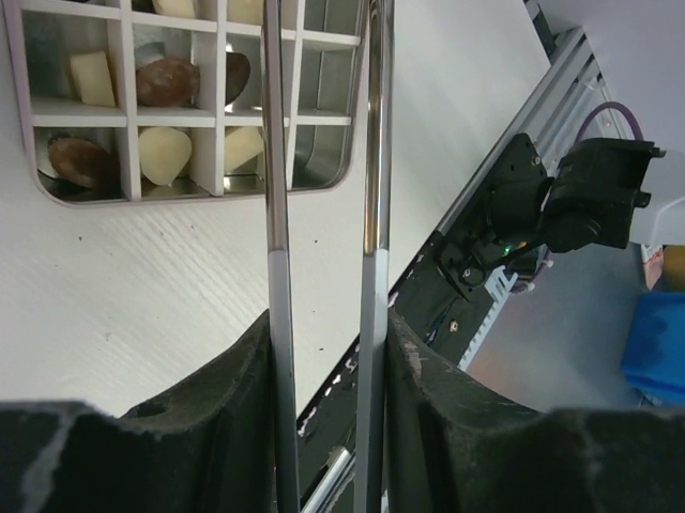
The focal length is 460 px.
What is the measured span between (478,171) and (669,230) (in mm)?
183

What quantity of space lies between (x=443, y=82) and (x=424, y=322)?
233mm

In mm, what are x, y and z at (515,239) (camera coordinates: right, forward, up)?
(172, 462, 17)

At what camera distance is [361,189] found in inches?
15.41

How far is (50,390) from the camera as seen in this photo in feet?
0.853

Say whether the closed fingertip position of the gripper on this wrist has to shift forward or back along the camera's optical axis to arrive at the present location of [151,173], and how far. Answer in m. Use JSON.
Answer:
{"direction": "forward", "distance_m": 0.097}

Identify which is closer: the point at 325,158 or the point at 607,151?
the point at 325,158

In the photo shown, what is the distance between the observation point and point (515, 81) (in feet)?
1.709

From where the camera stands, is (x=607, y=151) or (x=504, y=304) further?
(x=504, y=304)

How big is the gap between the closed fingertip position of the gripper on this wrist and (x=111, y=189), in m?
0.159

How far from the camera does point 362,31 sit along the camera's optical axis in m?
0.281

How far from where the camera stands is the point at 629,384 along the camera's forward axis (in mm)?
694

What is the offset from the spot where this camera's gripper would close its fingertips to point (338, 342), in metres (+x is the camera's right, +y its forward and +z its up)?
(0.001, 0.231, -0.052)

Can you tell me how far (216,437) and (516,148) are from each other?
513mm

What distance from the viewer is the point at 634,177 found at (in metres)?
0.363

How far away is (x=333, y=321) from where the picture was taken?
0.377m

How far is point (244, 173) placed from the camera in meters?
0.287

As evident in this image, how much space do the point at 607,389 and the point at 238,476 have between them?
0.711m

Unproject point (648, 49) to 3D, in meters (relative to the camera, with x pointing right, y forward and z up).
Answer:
(0.385, 0.584, 0.261)

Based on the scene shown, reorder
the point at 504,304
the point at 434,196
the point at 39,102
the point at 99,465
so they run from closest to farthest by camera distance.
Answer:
1. the point at 99,465
2. the point at 39,102
3. the point at 434,196
4. the point at 504,304

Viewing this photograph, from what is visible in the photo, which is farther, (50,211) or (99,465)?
(50,211)

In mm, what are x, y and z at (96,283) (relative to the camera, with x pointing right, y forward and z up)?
(-147, 274, -16)

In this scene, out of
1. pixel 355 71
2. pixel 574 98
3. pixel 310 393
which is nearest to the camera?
pixel 355 71

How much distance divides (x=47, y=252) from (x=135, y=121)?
97 mm

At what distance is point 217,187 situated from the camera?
0.843 ft

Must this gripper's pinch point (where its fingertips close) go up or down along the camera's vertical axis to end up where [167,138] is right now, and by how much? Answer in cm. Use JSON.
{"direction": "up", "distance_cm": 8.2}

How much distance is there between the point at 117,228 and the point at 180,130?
77 millimetres
